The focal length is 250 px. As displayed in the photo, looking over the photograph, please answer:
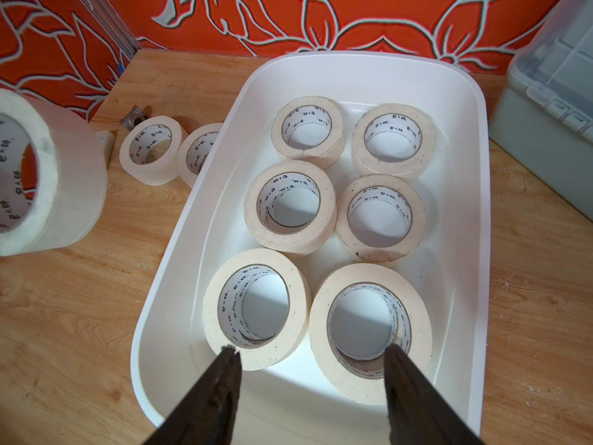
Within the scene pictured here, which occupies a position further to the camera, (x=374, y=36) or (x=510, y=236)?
(x=374, y=36)

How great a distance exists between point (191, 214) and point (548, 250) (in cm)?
45.4

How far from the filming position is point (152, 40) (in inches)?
24.76

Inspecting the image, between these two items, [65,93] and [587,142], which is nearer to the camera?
[587,142]

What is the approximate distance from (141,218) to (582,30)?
1.989 ft

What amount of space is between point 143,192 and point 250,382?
1.179 ft

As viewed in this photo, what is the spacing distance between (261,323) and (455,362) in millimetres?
224

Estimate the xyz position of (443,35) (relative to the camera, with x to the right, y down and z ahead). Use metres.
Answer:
(0.252, -0.297, 0.405)

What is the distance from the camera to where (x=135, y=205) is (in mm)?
462

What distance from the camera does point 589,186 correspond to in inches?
10.44

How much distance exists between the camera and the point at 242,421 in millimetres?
270

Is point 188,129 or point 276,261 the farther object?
point 188,129

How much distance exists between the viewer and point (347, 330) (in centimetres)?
31.0

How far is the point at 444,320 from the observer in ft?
0.892

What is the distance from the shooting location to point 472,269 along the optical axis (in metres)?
0.234

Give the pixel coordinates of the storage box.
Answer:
(346, 58)

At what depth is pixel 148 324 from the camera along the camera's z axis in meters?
0.277

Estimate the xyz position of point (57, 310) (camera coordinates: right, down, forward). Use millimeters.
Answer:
(-372, 128, 414)
